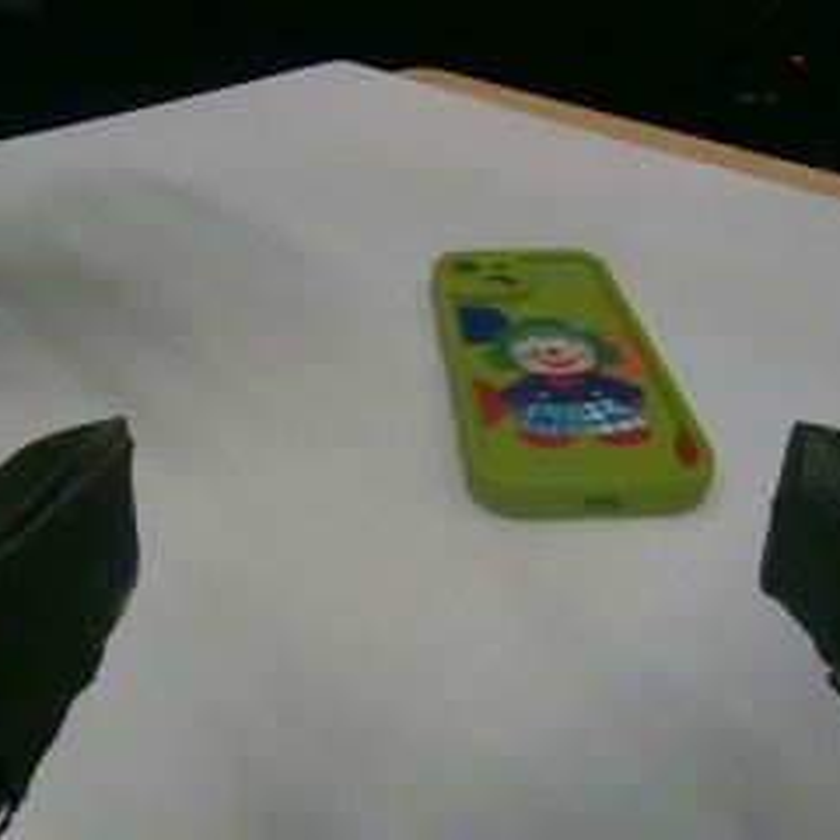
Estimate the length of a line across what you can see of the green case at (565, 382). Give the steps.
True size ≈ 7.6 cm
Edge pixels: (451, 394), (667, 372)
Apparent size = sqrt((667 - 451)^2 + (394 - 372)^2) = 217 px
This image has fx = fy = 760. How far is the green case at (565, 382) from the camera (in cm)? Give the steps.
Depth = focal length * true size / apparent size = 760 * 7.6 / 217 = 26.6 cm
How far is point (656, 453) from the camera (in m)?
0.235
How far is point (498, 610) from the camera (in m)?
0.204
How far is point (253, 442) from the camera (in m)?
0.260
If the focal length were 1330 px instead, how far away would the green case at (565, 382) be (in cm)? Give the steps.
Depth = focal length * true size / apparent size = 1330 * 7.6 / 217 = 46.6 cm
